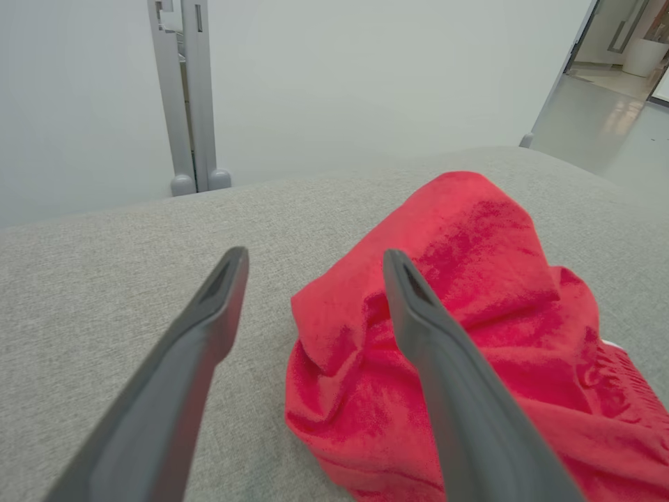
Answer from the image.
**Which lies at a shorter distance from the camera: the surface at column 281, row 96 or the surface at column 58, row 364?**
the surface at column 58, row 364

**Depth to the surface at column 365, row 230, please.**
29.5 centimeters

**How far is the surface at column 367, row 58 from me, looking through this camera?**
63.7 centimeters

